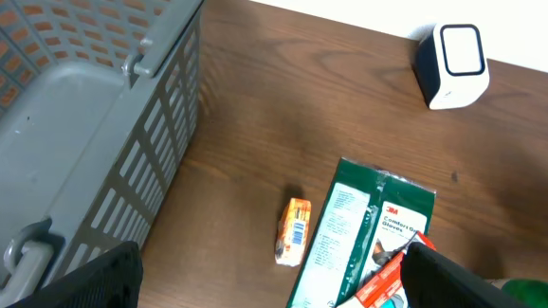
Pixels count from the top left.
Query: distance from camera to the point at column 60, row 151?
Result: Approximately 15.3 in
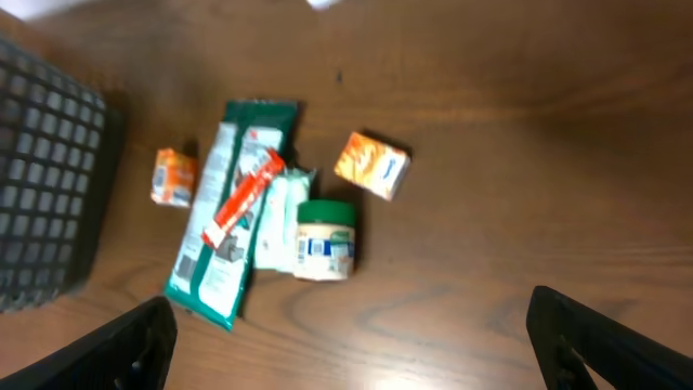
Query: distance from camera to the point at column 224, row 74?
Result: Approximately 21.6 in
